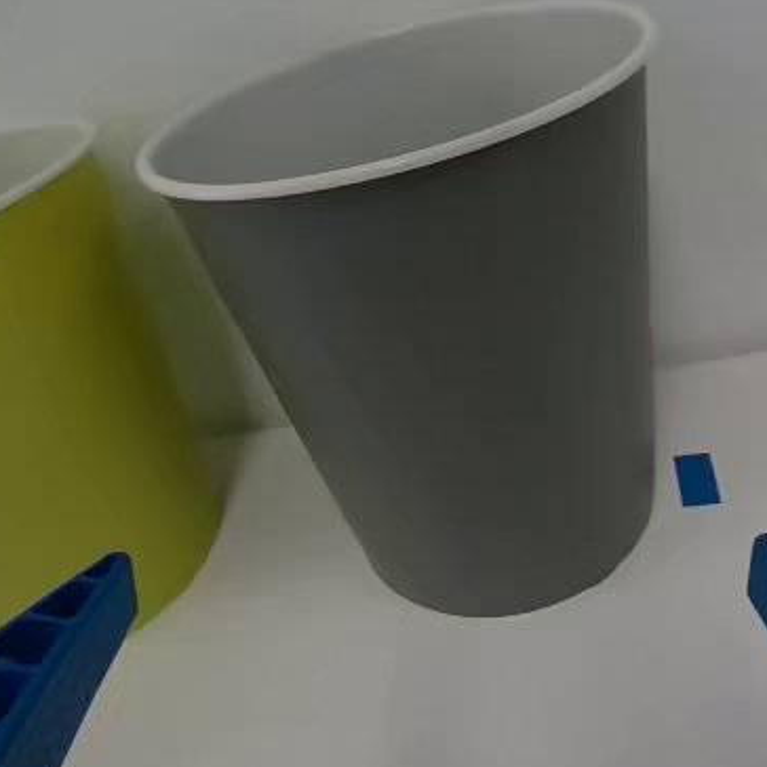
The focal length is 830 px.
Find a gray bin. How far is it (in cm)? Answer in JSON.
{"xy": [451, 281], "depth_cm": 27.3}
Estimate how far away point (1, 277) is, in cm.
32.2
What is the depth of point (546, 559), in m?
0.361
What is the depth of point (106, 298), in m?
0.375
